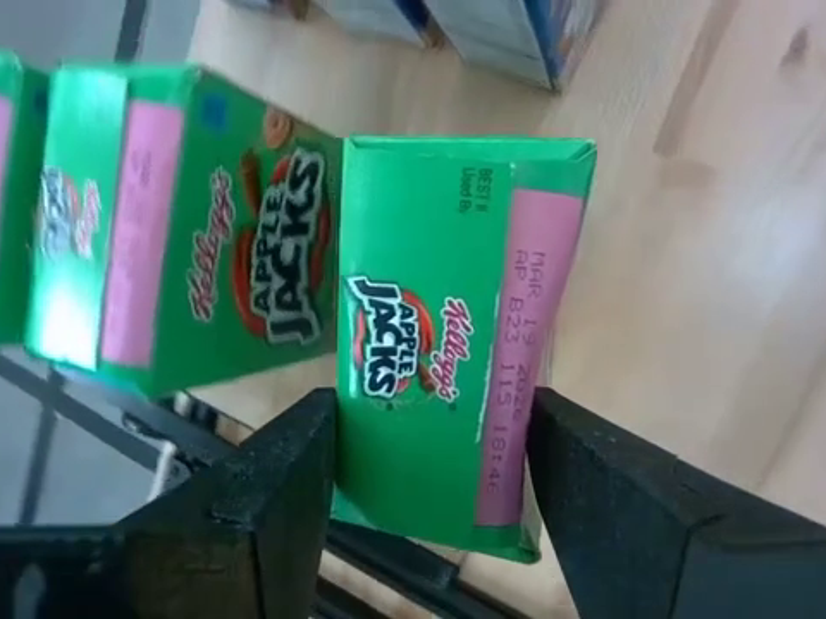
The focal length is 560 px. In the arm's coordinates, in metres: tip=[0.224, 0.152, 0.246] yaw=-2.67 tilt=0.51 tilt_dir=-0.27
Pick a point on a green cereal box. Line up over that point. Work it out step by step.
Green cereal box: pixel (188, 222)
Where the gripper would land: (433, 411)
Offset right in the image ≈ -0.053 m
Offset up in the image ≈ 0.039 m
Image right, in the arm's axes = (cos(yaw), sin(yaw)) = (cos(-2.67), sin(-2.67)) = (-0.891, -0.454)
Image up, in the arm's axes = (-sin(yaw), cos(yaw)) = (0.454, -0.891)
Move = offset right × image right + offset up × image up = -0.053 × (-0.891, -0.454) + 0.039 × (0.454, -0.891) = (0.065, -0.011) m
Goal = tip + move = (0.224, 0.152) + (0.065, -0.011) = (0.289, 0.141) m
Distance to move = √(0.065² + (-0.011)²) = 0.066 m
Lined up already (within 0.02 m)? 0.066 ≥ 0.02, so no
